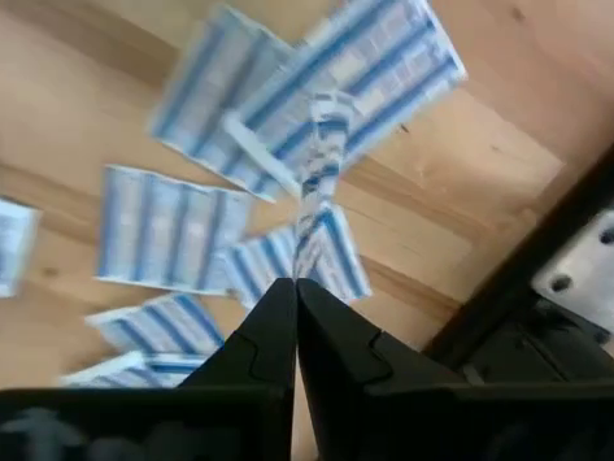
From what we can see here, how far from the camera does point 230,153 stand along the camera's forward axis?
0.593ft

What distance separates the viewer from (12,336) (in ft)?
0.671

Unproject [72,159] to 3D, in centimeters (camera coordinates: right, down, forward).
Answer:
(-9.9, -3.0, 16.9)

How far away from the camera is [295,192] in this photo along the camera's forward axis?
0.196 meters

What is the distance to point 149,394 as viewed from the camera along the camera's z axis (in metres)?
0.034

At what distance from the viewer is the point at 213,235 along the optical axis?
0.651 feet

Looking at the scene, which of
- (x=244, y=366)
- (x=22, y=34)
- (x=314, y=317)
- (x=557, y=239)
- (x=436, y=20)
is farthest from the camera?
(x=557, y=239)

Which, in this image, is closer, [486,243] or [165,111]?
[165,111]

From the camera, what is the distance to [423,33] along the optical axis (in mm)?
172

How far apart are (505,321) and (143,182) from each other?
189 mm

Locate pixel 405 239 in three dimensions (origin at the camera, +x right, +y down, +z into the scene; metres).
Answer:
(0.049, 0.005, 0.220)

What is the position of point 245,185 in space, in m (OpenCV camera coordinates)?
(-0.028, -0.020, 0.189)

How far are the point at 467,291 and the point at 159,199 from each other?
0.567ft

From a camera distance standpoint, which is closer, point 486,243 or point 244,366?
point 244,366

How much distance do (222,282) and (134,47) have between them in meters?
0.114

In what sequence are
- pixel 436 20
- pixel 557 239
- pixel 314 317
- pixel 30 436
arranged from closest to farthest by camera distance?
pixel 30 436
pixel 314 317
pixel 436 20
pixel 557 239

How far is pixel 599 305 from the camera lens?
0.228m

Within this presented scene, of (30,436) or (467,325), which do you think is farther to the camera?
(467,325)

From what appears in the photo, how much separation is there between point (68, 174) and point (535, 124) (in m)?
0.208

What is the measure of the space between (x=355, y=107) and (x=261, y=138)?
0.136ft

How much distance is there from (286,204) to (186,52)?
78 millimetres

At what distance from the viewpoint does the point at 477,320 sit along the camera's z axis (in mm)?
238

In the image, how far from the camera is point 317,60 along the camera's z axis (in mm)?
169
